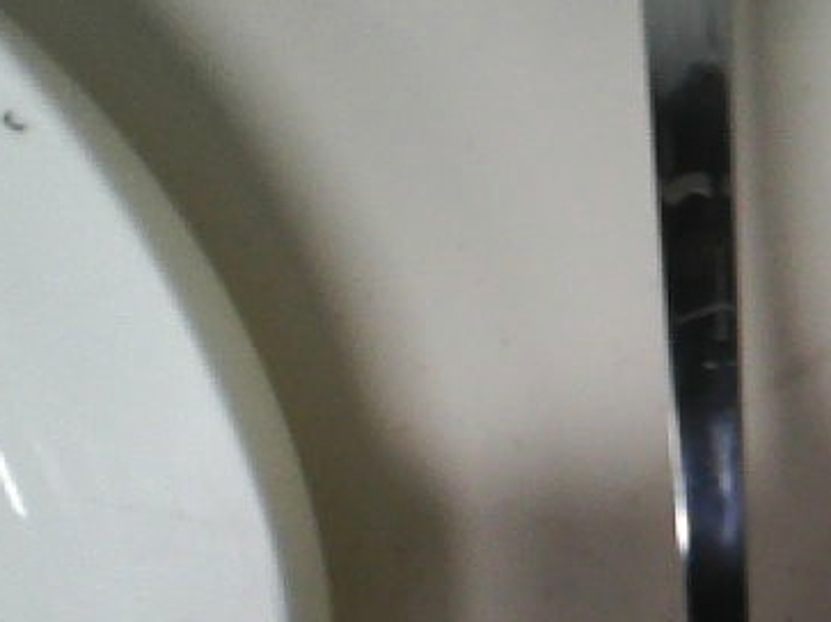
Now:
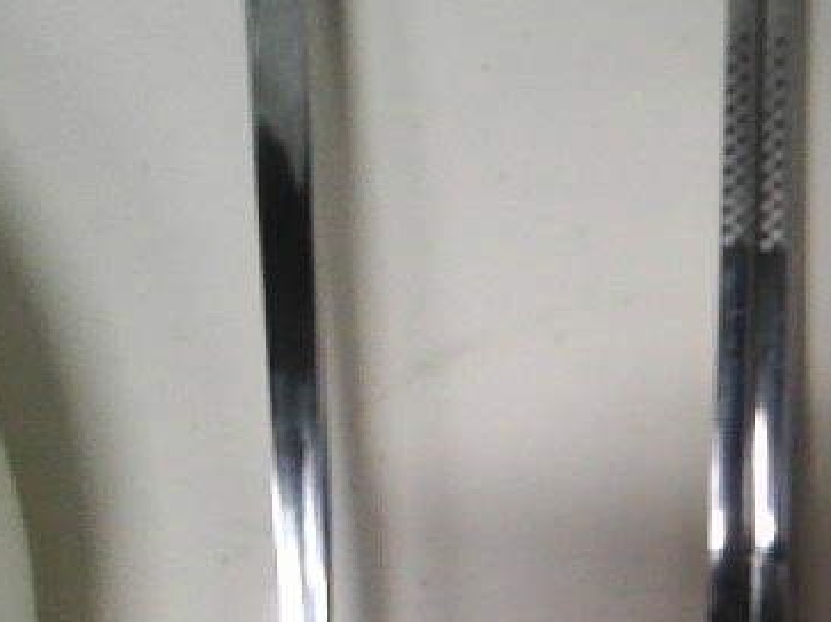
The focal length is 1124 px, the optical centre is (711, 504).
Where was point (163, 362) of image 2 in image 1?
[485, 373]
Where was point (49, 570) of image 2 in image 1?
[347, 605]
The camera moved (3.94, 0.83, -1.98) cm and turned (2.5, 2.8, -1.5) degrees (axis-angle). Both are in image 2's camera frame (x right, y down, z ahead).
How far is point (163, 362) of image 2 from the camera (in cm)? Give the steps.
Match in image 1: (485, 373)
Lens distortion: small
With the camera's turn undone = (485, 373) rotated by (-2.5, -2.8, 1.5) degrees = (431, 415)
Disparity in x = 431 − 163 = 268 px
Pixels from centre = 431 − 711 = -280 px
Depth = (focal length × move right − pixels from centre × move ahead) ÷ disparity = (1124 × 3.94 − (-280) × (-1.98)) ÷ 268 = (4428.56 − 554.4) ÷ 268 = 3874.16 ÷ 268 = 14.5 cm
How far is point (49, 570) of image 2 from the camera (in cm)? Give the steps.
Match in image 1: (347, 605)
Lens distortion: small
With the camera's turn undone = (347, 605) rotated by (-2.5, -2.8, 1.5) degrees = (280, 646)
Disparity in x = 280 − 49 = 231 px
Pixels from centre = 280 − 711 = -431 px
Depth = (focal length × move right − pixels from centre × move ahead) ÷ disparity = (1124 × 3.94 − (-431) × (-1.98)) ÷ 231 = (4428.56 − 853.38) ÷ 231 = 3575.18 ÷ 231 = 15.5 cm
